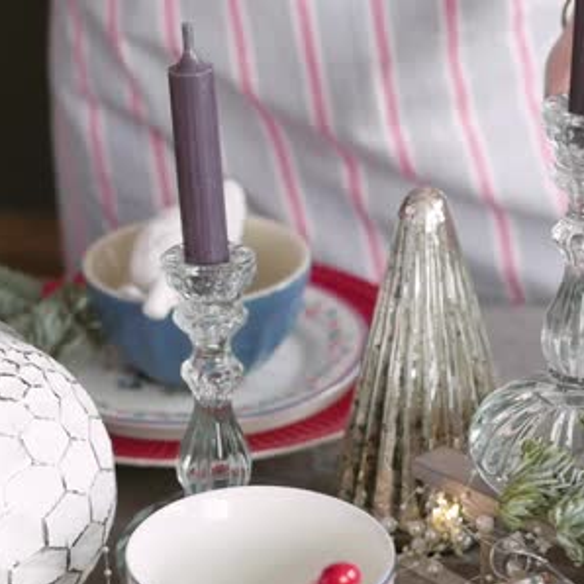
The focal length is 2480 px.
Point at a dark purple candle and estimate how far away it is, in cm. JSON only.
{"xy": [198, 157], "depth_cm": 122.1}
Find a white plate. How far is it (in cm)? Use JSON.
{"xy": [259, 390], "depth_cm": 151.0}
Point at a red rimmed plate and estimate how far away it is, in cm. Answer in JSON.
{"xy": [281, 434], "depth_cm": 145.4}
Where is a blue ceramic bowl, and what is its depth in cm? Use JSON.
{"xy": [167, 336], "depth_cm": 148.8}
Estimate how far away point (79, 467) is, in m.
1.263
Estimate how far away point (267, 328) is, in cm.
150.3
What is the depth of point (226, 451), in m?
1.314
